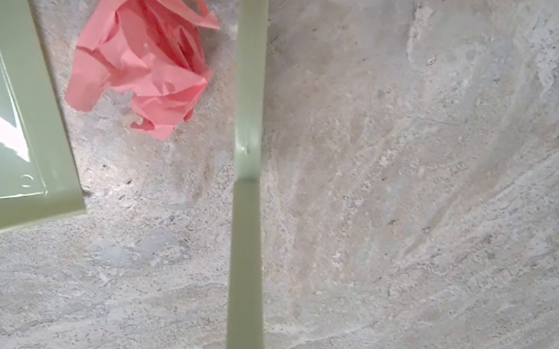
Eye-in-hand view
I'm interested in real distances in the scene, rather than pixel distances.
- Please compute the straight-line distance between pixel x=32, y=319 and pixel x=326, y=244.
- around 0.170 m
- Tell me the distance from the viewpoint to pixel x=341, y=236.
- around 0.275 m
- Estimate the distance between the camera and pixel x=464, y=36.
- around 0.235 m
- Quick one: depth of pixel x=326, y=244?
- around 0.275 m
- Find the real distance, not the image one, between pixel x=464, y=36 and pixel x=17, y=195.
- around 0.229 m
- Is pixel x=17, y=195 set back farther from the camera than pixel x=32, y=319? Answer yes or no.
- no
